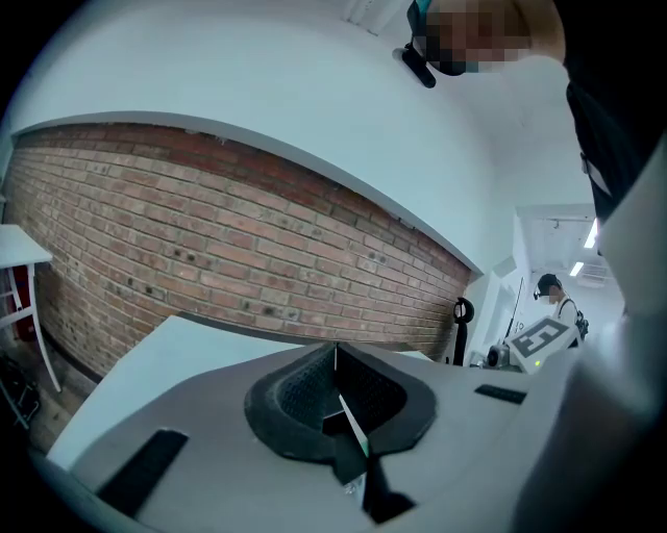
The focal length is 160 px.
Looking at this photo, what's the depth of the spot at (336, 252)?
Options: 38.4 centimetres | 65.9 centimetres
65.9 centimetres
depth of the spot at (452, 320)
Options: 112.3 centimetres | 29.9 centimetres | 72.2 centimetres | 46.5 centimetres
112.3 centimetres
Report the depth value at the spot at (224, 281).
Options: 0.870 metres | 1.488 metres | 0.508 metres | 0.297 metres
0.508 metres
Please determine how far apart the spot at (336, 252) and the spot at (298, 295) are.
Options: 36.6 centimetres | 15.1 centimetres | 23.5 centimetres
23.5 centimetres
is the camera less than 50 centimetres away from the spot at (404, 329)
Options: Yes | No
No
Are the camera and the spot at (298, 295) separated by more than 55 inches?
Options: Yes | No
No
